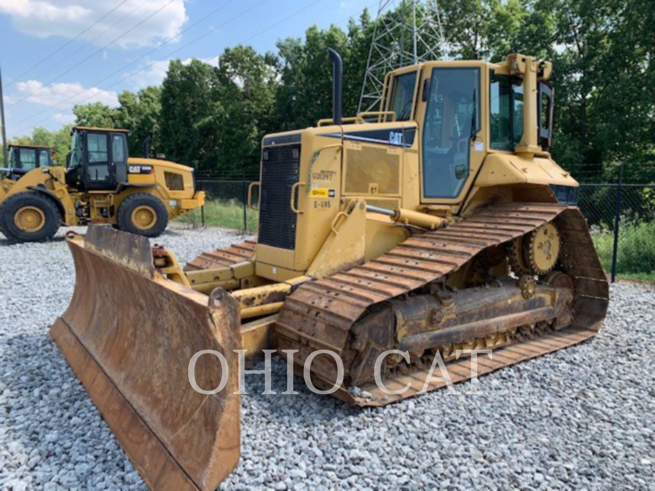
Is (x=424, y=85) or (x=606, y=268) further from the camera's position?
(x=606, y=268)

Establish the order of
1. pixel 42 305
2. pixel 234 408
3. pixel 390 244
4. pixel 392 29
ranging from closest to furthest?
pixel 234 408 → pixel 390 244 → pixel 42 305 → pixel 392 29

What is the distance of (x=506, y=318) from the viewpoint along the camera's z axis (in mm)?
5008

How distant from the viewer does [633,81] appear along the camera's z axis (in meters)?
17.4

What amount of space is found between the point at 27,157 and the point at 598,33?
2207 cm

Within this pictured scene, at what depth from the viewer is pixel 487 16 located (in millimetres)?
26266

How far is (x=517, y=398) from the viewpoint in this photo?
13.1 ft

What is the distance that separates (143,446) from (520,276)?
153 inches

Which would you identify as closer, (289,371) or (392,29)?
(289,371)

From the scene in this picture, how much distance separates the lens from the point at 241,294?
4.10m

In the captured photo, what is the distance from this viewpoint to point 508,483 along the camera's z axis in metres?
2.91

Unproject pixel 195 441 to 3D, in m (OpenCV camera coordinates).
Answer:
(-0.72, 1.06, 2.78)

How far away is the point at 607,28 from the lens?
1959cm

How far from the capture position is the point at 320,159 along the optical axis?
4680 mm

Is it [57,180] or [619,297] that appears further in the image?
[57,180]

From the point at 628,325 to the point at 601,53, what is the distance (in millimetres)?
17264

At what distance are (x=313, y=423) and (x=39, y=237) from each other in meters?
11.8

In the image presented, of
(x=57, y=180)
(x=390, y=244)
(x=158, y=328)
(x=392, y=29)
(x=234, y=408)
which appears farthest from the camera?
(x=392, y=29)

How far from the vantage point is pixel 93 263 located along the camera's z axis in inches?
182

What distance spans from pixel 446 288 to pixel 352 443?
1.99 m

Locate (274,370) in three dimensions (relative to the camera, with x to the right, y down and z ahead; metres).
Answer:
(-0.46, 1.08, 4.43)

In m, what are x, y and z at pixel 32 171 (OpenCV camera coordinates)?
(-7.66, -1.93, 13.30)

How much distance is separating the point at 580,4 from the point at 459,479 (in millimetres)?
21499
